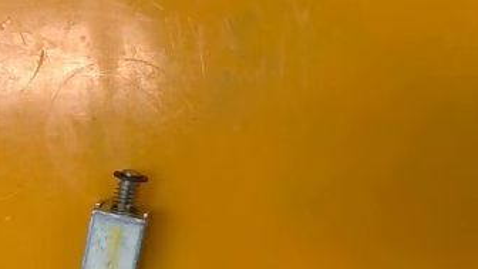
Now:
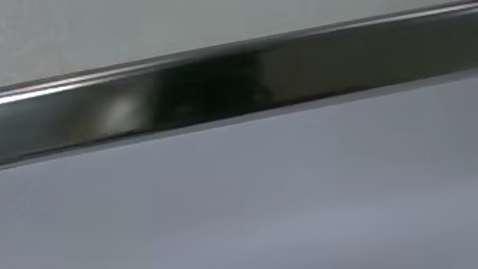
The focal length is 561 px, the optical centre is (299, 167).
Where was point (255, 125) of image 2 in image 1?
out of view
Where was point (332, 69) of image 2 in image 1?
out of view
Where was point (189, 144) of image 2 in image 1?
out of view
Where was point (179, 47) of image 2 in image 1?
out of view
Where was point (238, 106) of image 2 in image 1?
out of view
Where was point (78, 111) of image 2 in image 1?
out of view
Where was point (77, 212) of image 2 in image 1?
out of view
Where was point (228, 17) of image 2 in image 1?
out of view
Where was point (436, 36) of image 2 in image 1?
out of view
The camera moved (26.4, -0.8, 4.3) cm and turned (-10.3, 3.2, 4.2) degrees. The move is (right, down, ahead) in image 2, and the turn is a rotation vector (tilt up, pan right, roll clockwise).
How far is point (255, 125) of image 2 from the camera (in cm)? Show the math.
Same point in image 1: out of view, so can't triangulate
Depth by eye ≈ 12.5 cm
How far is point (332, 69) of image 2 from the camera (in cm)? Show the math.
Same point in image 1: out of view, so can't triangulate
Depth by eye ≈ 9.6 cm
